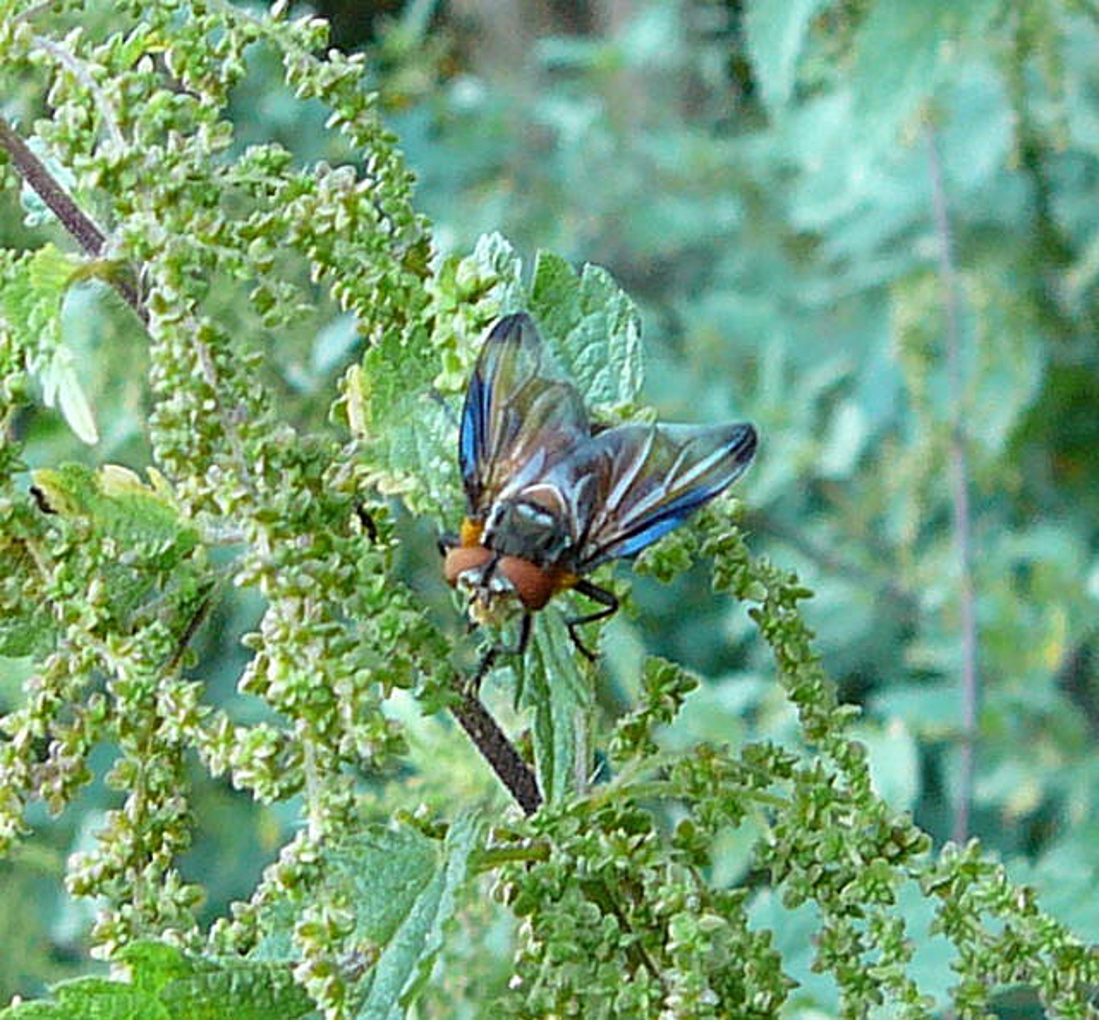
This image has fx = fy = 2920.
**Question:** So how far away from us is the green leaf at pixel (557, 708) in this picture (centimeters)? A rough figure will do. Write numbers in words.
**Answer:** twelve centimetres

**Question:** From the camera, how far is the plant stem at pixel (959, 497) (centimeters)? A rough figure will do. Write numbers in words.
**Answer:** twenty-two centimetres

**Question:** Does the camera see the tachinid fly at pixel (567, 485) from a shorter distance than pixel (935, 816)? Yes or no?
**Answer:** yes

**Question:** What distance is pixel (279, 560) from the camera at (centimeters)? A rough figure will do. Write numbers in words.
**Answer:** eleven centimetres

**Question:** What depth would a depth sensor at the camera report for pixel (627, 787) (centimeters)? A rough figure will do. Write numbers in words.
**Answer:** eleven centimetres

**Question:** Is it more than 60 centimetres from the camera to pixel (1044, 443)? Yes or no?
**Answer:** no

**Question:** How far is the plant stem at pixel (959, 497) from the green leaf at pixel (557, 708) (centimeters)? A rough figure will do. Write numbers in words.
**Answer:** eleven centimetres

